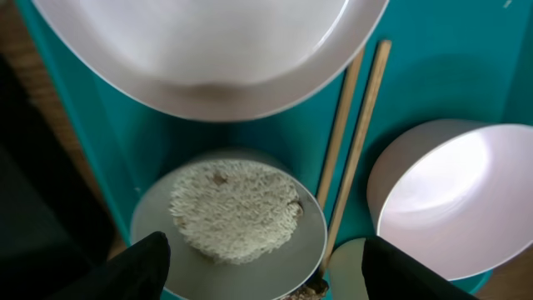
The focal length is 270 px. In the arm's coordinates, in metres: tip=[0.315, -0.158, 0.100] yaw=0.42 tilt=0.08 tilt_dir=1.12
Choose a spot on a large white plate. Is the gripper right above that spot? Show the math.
Large white plate: pixel (213, 59)
Where the gripper would land: (257, 140)
Gap right in the image ≈ -0.027 m
Gap up in the image ≈ 0.055 m
Image right, in the arm's axes = (cos(yaw), sin(yaw)) = (cos(0.42), sin(0.42)) = (0.913, 0.408)
Image up, in the arm's axes = (-sin(yaw), cos(yaw)) = (-0.408, 0.913)
Move = gap right × image right + gap up × image up = -0.027 × (0.913, 0.408) + 0.055 × (-0.408, 0.913) = (-0.047, 0.039) m
New position = tip + move = (0.315, -0.158) + (-0.047, 0.039) = (0.268, -0.119) m
Length of the move = √((-0.047)² + 0.039²) = 0.061 m
Lined up (within 0.02 m)? 0.061 ≥ 0.02, so no
